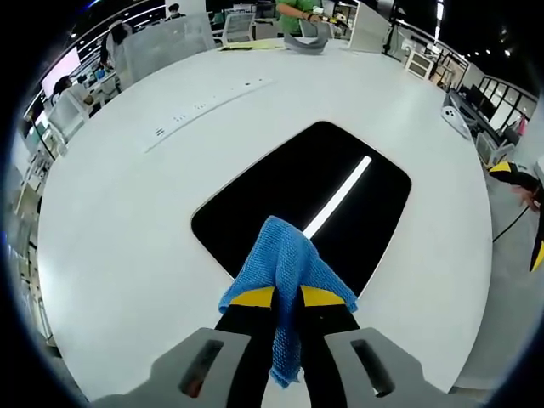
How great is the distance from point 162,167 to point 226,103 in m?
0.158

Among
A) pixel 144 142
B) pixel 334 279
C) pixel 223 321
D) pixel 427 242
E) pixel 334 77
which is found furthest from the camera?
pixel 334 77

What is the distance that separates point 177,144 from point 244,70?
30.9 cm

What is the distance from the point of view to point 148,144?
213 mm

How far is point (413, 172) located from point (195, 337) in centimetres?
30.7

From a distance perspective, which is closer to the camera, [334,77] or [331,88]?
[331,88]

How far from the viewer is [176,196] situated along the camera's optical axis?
6.72 inches

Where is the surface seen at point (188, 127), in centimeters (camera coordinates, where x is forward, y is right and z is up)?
(22.8, -14.2, 12.2)

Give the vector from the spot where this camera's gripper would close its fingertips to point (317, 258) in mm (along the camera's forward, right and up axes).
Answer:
(7, 30, 12)

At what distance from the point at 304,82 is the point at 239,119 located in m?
0.205

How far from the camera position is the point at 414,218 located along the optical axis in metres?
0.180

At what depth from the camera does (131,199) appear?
169 mm

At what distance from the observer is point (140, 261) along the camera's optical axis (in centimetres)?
13.6

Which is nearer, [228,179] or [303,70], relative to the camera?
[228,179]

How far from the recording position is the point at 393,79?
47.1 cm

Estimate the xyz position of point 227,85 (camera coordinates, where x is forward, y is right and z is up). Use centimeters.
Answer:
(30.4, -11.5, 26.0)

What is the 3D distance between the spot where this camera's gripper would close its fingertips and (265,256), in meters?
0.018

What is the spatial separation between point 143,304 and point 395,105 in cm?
57.8

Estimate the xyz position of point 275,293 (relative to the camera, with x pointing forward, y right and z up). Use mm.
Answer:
(102, -3, -53)

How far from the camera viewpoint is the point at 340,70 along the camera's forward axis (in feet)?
1.329

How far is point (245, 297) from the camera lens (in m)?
0.093

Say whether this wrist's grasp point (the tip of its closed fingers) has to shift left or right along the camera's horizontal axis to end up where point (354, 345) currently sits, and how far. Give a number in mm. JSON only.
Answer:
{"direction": "right", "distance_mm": 32}

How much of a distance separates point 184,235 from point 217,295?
65 mm

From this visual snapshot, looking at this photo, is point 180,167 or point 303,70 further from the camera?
point 303,70

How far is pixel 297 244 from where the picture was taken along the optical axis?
0.127 meters

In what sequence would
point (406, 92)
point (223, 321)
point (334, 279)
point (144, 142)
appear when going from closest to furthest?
1. point (223, 321)
2. point (334, 279)
3. point (144, 142)
4. point (406, 92)

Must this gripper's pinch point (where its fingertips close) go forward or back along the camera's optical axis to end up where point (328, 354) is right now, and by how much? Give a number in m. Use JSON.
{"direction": "back", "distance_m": 0.076}
